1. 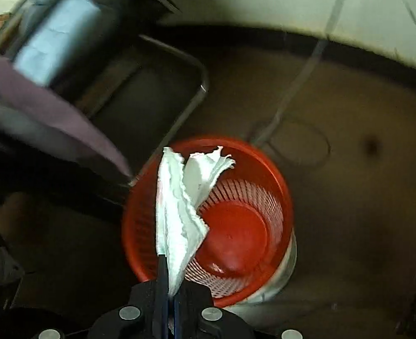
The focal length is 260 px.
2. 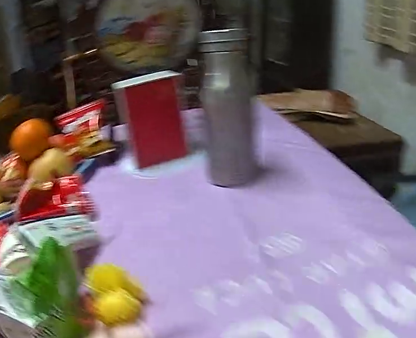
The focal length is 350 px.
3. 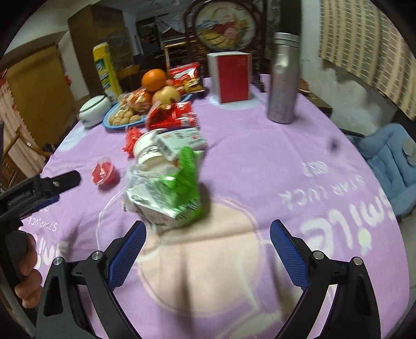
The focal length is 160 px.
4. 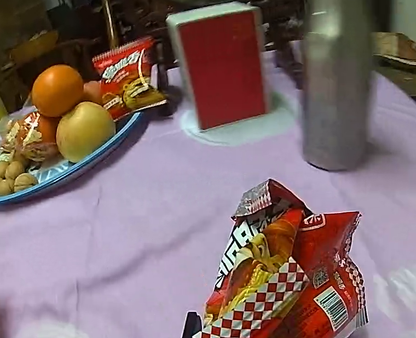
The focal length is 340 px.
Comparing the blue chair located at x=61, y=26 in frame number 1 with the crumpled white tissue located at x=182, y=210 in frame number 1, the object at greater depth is the blue chair.
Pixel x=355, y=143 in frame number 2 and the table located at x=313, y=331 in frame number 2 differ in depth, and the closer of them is the table located at x=313, y=331 in frame number 2.
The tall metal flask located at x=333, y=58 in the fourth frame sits 10.3 in from the camera.
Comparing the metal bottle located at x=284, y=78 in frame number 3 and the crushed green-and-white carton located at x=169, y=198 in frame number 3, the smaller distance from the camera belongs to the crushed green-and-white carton.
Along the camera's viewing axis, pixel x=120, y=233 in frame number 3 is 7.8 in out.
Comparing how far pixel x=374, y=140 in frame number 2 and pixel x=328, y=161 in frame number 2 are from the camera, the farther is pixel x=374, y=140 in frame number 2.
